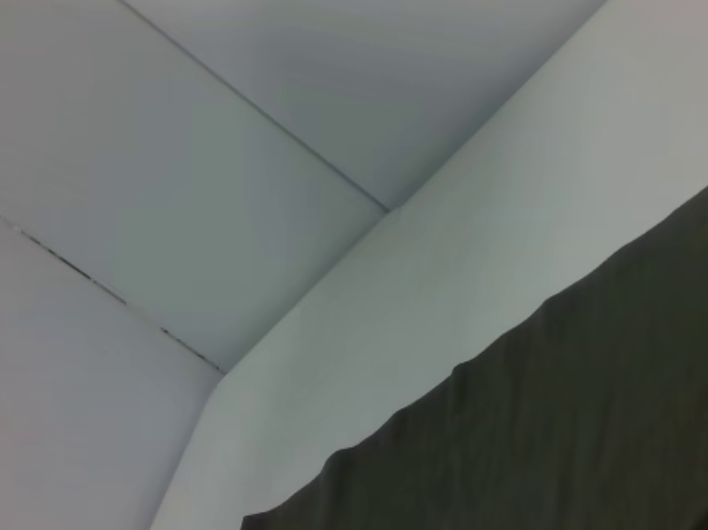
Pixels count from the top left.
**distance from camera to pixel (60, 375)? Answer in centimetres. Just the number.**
121

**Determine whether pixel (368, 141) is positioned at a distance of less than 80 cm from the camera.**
no

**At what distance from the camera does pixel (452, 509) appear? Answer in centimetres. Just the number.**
55

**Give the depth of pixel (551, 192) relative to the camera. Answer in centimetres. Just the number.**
74

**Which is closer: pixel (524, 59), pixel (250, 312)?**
pixel (524, 59)

